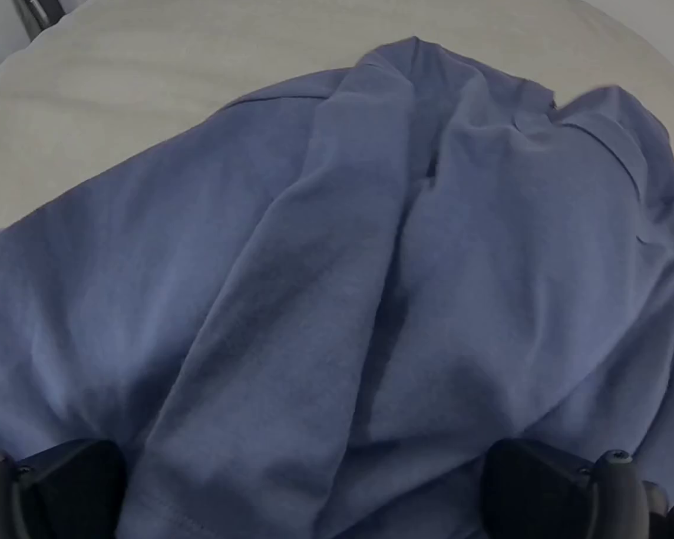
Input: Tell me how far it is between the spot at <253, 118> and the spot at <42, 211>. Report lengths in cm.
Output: roughly 9.7 cm
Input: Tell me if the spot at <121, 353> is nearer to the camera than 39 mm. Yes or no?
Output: no
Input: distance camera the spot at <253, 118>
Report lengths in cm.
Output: roughly 12.2 cm
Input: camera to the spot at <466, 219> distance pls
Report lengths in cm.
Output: roughly 11.0 cm
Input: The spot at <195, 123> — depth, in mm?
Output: roughly 139 mm
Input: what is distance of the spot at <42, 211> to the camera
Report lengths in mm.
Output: roughly 101 mm
